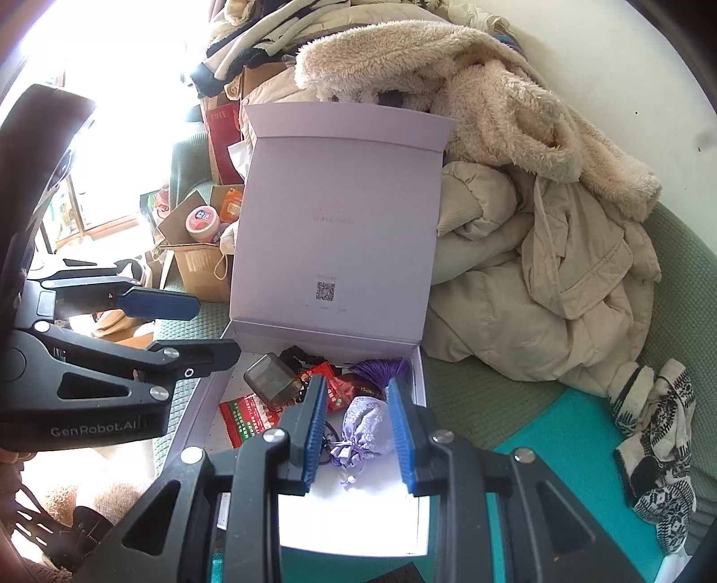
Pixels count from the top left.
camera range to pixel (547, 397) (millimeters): 320
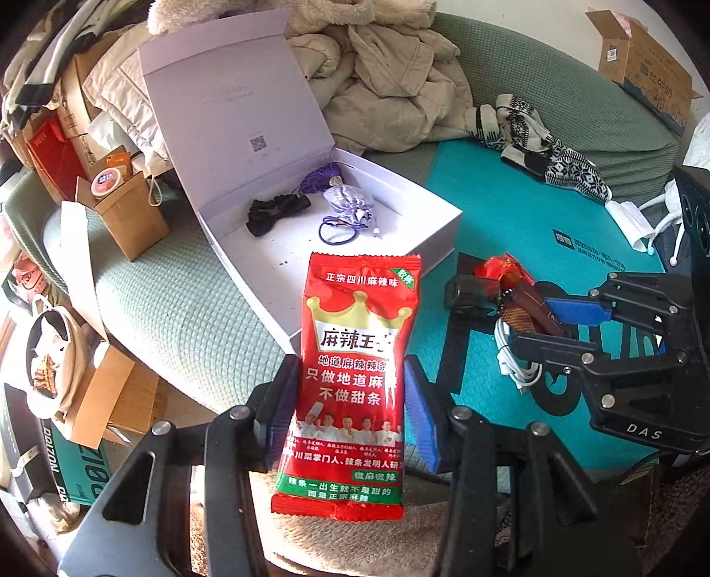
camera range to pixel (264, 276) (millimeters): 298
